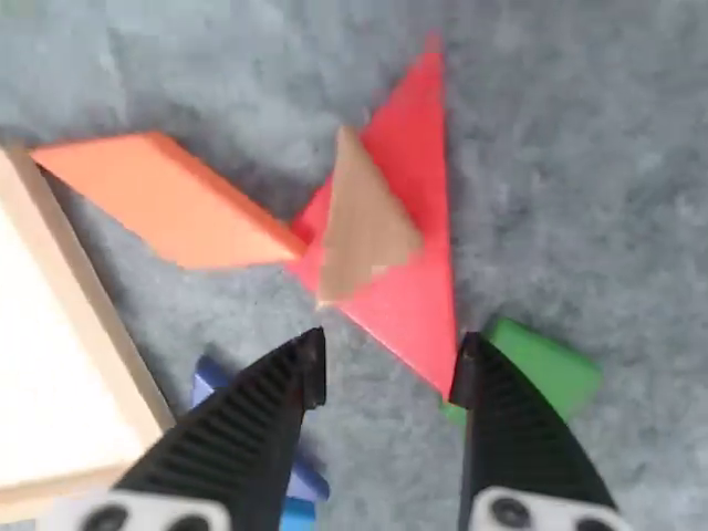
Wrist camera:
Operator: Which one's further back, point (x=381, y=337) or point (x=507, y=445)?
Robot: Point (x=381, y=337).
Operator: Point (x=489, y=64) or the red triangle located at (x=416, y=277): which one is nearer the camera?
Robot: Point (x=489, y=64).
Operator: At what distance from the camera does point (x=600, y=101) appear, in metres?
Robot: 0.121 m.
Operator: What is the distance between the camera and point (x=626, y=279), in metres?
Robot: 0.141 m.
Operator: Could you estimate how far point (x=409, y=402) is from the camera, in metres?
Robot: 0.164 m.
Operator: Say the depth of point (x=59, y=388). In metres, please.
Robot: 0.167 m.
